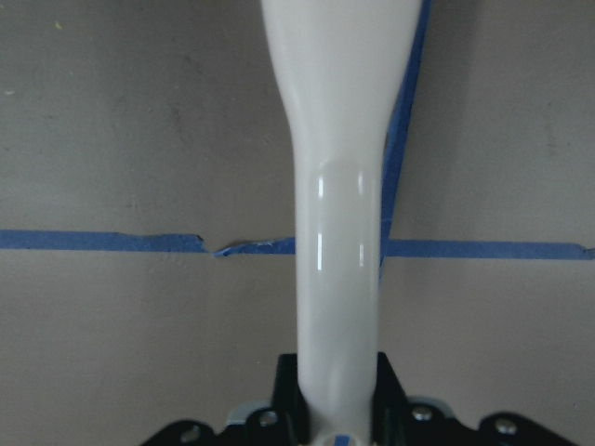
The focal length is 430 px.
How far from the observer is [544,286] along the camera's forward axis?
0.750 ft

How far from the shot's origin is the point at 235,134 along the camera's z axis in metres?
0.181

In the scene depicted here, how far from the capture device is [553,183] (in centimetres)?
20.0

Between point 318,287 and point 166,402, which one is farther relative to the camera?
point 166,402

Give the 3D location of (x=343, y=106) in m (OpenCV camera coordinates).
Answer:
(0.012, -0.031, 0.114)

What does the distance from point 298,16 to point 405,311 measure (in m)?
0.166

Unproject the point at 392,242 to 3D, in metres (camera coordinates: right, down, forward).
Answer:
(0.045, 0.008, 0.208)

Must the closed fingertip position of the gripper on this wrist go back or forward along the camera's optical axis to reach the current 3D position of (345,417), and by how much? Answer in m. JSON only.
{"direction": "back", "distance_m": 0.032}

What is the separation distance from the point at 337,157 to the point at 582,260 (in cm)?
17.7

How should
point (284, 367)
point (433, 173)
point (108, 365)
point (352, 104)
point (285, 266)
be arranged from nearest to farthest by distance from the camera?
point (352, 104), point (284, 367), point (433, 173), point (285, 266), point (108, 365)

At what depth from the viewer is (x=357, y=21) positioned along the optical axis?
0.109 m

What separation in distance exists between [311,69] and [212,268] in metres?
0.125

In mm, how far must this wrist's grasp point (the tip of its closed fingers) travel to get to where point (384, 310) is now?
77

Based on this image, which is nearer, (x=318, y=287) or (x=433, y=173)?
(x=318, y=287)

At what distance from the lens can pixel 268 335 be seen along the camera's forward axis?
0.234 meters

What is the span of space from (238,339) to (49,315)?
96 mm

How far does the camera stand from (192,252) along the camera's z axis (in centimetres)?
20.7

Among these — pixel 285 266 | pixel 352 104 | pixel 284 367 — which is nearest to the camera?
pixel 352 104

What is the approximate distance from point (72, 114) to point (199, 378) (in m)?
0.154

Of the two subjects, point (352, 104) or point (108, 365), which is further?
point (108, 365)

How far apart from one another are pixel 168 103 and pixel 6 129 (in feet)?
0.222

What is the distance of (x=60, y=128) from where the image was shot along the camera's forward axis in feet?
0.578

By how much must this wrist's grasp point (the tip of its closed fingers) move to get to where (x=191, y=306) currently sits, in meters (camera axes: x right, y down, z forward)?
(-0.067, -0.016, 0.061)

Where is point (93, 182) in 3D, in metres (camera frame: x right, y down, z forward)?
(-0.089, -0.018, 0.187)

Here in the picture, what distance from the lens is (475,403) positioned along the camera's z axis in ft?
0.882

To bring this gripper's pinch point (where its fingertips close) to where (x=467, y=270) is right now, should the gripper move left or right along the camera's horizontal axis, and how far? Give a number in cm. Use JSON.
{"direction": "right", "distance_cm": 7.4}

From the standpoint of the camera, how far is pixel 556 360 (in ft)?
0.837
